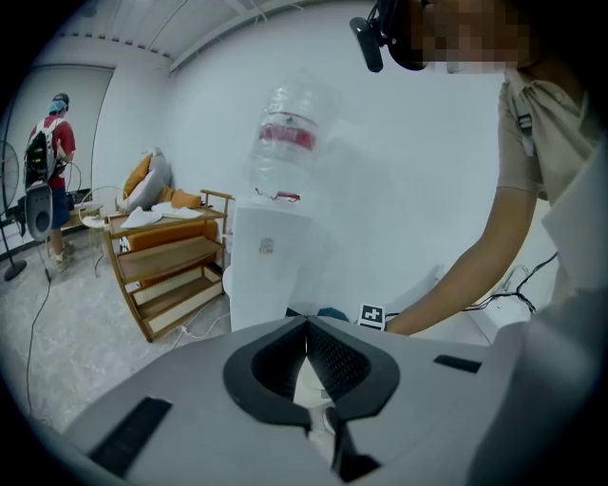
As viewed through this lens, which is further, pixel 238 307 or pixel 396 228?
pixel 396 228

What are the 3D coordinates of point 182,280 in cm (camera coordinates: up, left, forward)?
(-31.2, 101.6, 97.5)

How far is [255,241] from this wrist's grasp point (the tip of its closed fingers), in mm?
418

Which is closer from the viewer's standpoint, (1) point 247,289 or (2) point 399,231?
(1) point 247,289

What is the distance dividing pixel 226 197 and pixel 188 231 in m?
0.427

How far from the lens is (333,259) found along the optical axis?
2.742 feet

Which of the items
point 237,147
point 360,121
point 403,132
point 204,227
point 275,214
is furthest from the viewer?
point 204,227

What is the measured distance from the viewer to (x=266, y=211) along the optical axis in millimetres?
456

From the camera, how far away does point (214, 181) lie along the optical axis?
3.473ft

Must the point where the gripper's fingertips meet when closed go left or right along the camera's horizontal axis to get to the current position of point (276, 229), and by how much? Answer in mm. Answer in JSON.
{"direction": "left", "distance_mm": 104}

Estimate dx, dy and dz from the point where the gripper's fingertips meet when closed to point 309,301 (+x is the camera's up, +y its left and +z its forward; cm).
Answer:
(-35.8, -2.8, 86.3)

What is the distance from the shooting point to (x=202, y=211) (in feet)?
2.830

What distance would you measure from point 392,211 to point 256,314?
0.854 meters

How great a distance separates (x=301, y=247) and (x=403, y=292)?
67.1 centimetres

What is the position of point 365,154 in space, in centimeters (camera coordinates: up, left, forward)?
(46.0, -31.4, 63.6)

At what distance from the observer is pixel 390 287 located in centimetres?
74.5

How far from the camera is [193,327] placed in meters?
0.738

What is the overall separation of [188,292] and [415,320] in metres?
1.371

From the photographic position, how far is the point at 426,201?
580mm

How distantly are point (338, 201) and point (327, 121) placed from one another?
394 millimetres

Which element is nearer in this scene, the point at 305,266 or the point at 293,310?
the point at 305,266

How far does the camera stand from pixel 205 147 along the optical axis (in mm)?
1026

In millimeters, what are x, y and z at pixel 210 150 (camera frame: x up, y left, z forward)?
(828, 832, 1010)

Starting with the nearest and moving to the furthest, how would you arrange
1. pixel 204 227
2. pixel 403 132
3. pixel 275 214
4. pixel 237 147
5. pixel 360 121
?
pixel 275 214 < pixel 403 132 < pixel 360 121 < pixel 237 147 < pixel 204 227

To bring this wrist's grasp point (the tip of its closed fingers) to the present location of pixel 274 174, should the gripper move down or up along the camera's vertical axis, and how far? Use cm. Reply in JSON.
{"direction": "up", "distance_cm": 29.5}

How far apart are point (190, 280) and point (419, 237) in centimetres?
168.7

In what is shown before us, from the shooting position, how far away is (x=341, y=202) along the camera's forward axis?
74.3 cm
